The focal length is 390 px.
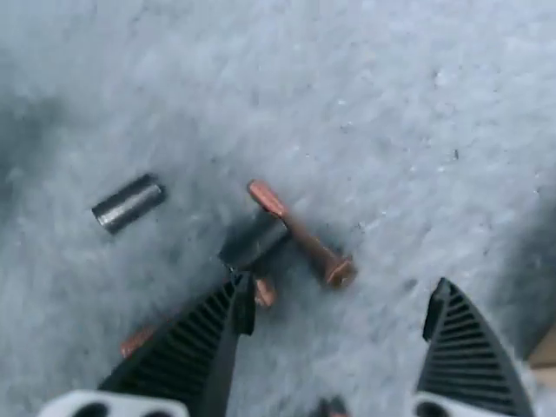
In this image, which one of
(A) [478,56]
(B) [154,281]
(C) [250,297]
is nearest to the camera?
(C) [250,297]

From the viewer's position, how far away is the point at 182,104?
240 mm

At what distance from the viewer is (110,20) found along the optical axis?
27.6 centimetres

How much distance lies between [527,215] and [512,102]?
7.7cm

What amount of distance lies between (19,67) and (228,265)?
20.5cm

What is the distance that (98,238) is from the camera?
20.1cm

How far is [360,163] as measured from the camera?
0.716 ft

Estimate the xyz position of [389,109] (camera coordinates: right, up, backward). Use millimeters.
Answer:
(60, 59, -235)

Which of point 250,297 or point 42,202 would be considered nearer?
point 250,297

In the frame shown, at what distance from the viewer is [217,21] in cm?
27.4

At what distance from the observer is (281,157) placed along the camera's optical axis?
0.725 feet

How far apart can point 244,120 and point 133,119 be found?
67 mm

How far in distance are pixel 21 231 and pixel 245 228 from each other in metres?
0.12

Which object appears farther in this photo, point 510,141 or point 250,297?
point 510,141

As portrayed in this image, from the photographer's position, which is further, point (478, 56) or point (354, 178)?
point (478, 56)

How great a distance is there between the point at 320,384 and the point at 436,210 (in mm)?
104

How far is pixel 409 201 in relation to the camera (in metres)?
0.21

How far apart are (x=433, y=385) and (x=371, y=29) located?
245 mm

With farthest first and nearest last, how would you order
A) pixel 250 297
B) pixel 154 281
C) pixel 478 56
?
pixel 478 56, pixel 154 281, pixel 250 297

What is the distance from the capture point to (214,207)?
20.7 cm

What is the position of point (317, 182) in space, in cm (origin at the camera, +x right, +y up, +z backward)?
(1.6, 1.4, -21.3)

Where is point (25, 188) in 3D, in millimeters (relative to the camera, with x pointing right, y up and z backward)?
(-144, 11, -215)

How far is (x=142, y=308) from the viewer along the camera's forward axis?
18.4 cm
